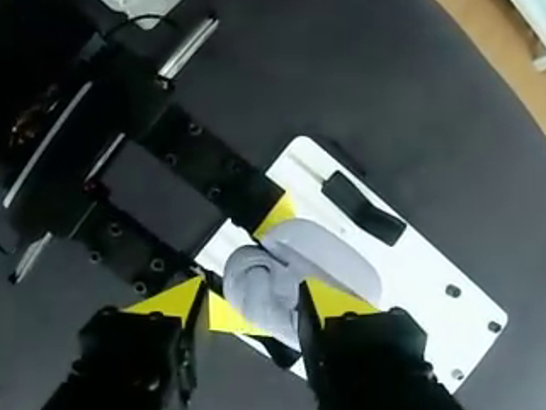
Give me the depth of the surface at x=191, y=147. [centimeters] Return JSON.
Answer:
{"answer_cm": 12.2}
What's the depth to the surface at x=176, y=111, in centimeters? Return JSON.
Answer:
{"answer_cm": 11.8}
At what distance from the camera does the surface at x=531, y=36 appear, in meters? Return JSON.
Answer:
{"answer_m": 1.119}
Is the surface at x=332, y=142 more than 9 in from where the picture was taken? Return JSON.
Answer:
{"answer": true}
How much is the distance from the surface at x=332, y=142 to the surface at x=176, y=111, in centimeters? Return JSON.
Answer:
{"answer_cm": 18.6}
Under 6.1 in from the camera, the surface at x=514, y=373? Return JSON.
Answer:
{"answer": false}
